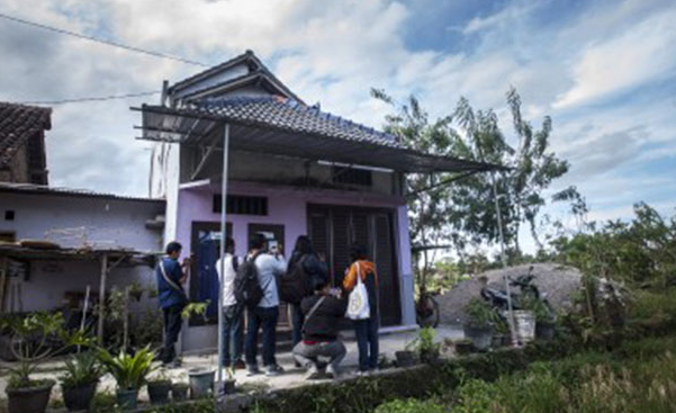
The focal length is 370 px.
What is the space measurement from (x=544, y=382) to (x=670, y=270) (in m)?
10.8

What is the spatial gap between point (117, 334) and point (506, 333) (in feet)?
22.1

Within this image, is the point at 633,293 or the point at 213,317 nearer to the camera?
the point at 213,317

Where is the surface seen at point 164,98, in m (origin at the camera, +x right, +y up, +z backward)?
(-3.78, 2.36, -8.01)

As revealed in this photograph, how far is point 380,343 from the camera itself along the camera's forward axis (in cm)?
714

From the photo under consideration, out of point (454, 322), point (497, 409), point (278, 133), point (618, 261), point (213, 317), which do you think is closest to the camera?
point (497, 409)

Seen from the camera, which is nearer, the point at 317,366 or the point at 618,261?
the point at 317,366

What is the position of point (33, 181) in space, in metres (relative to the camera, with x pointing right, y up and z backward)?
(-10.07, 0.82, -12.02)

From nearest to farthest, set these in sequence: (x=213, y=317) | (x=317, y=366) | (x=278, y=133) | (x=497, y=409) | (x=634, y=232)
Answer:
1. (x=497, y=409)
2. (x=317, y=366)
3. (x=278, y=133)
4. (x=213, y=317)
5. (x=634, y=232)

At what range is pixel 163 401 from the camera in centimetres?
380

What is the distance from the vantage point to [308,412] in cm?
426

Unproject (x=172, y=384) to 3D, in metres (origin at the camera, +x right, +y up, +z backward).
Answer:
(-1.78, -1.91, -3.92)

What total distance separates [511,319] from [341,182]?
15.0ft

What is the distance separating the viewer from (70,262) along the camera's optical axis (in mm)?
7477

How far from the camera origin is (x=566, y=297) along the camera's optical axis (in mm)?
9562

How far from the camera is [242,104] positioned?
7.92m

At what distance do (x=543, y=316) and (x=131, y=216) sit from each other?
27.5ft

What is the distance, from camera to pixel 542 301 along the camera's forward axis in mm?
6817

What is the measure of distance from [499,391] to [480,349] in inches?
65.1

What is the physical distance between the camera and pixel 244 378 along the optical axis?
15.7 ft

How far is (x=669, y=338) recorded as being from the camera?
750 centimetres

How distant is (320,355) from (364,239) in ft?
13.9

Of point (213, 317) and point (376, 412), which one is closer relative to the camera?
point (376, 412)
